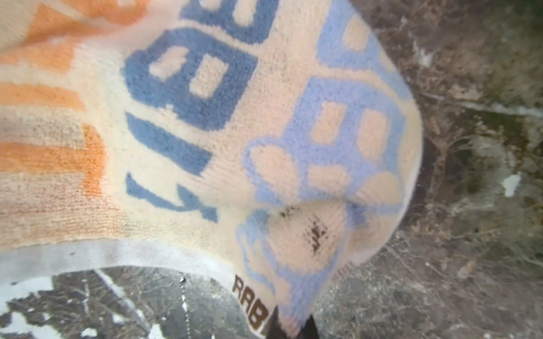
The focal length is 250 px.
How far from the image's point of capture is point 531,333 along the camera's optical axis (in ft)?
0.421

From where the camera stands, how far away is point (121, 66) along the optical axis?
0.315 feet

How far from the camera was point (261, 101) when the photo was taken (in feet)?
0.300

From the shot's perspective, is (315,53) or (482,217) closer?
(315,53)

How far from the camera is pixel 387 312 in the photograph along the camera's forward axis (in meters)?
0.139

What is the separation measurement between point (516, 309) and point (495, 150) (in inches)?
3.45

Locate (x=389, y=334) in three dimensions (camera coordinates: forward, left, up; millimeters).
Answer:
(141, -71, -93)

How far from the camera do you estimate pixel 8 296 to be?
7.00 inches

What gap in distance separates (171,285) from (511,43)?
0.720ft

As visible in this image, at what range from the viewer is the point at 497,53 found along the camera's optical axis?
0.111m

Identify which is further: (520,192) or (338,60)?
(520,192)

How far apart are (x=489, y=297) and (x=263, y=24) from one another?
17.7cm

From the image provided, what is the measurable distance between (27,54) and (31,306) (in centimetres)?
16.0

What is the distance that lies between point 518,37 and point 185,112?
153mm

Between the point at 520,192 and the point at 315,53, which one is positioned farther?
the point at 520,192

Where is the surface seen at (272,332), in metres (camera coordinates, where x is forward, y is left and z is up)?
(0.076, -0.001, -0.047)

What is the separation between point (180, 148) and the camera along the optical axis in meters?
0.094

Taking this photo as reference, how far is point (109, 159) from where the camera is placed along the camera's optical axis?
0.110m

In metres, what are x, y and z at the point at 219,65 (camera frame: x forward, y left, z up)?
(0.094, 0.019, 0.036)

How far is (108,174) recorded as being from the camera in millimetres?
113

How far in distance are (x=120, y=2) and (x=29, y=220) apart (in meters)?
0.096
